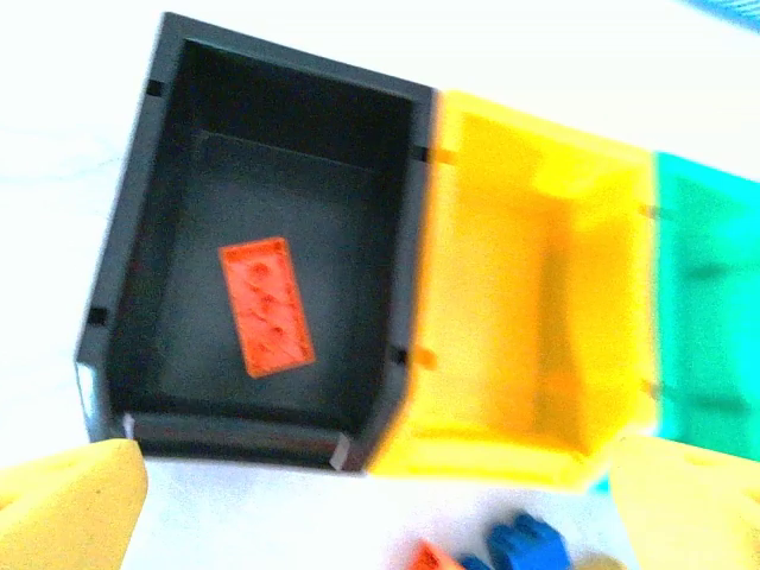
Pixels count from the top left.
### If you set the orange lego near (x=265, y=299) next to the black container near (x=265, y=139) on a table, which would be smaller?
the orange lego

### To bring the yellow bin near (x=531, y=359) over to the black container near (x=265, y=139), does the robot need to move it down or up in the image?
up

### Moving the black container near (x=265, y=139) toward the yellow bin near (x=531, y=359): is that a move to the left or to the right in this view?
right

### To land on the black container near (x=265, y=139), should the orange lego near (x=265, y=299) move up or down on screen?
up

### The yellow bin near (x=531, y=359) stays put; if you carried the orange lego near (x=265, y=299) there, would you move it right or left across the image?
right

